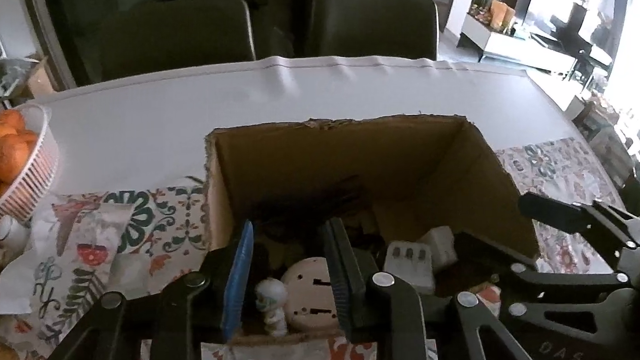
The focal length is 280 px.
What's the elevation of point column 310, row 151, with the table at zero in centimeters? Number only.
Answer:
12.2
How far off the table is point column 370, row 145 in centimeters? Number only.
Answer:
12.4
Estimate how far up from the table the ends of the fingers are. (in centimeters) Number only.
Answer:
17.7
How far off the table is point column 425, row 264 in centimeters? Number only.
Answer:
5.5
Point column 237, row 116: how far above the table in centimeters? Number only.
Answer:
0.0
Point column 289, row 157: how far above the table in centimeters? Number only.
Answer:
11.7
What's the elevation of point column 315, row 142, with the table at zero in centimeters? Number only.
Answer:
13.2
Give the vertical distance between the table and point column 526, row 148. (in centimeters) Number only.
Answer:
0.0
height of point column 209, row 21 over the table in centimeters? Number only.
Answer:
7.1
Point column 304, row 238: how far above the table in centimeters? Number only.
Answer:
2.5
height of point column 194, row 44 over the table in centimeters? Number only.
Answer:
2.8
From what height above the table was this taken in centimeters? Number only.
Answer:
29.9
